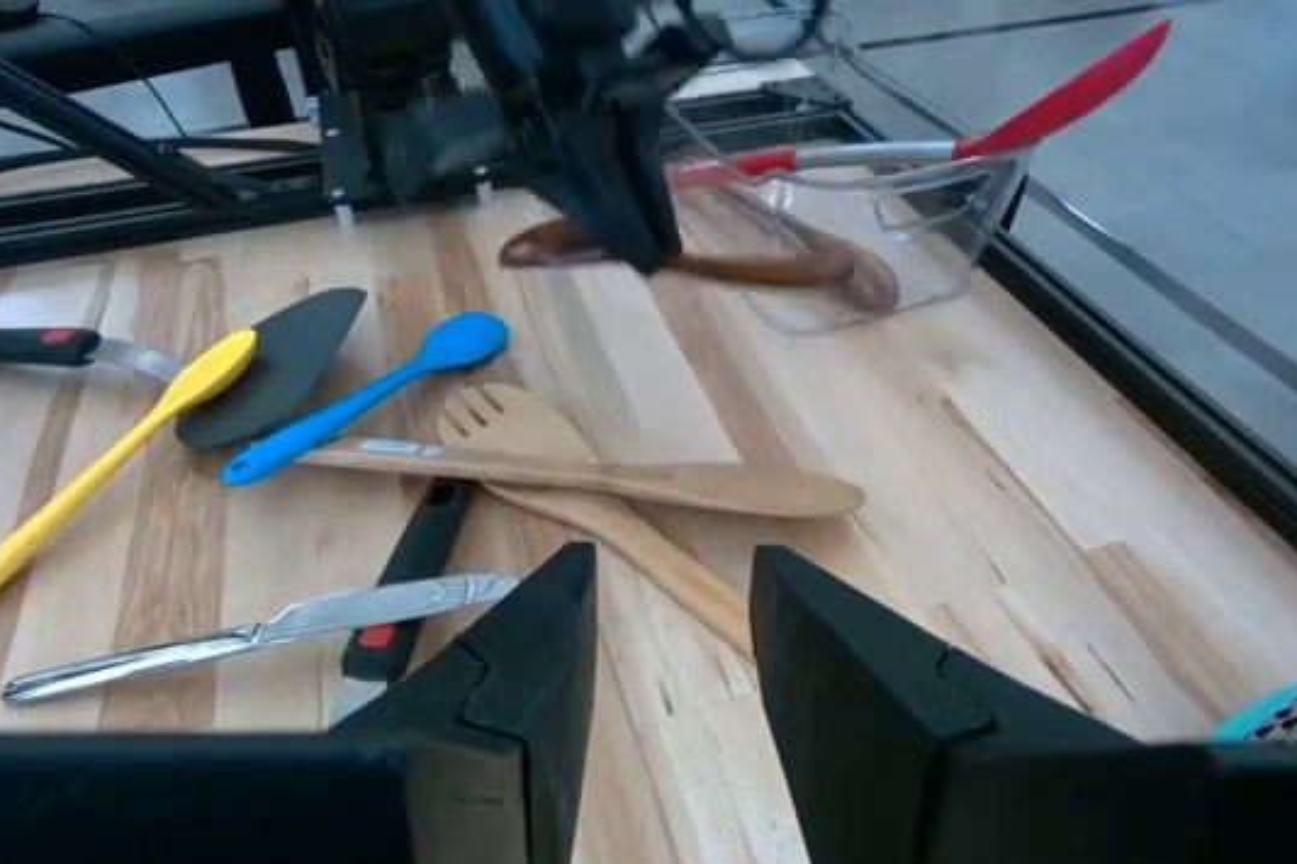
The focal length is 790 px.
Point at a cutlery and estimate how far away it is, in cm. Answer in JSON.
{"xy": [410, 599], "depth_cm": 32.3}
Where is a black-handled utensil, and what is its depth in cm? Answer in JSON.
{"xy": [383, 646], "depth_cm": 31.5}
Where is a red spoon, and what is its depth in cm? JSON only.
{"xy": [1105, 76], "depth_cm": 38.6}
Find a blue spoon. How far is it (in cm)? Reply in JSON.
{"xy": [468, 339], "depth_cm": 48.0}
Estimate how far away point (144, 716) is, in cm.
32.4
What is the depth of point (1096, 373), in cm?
46.1
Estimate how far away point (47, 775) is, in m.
0.035
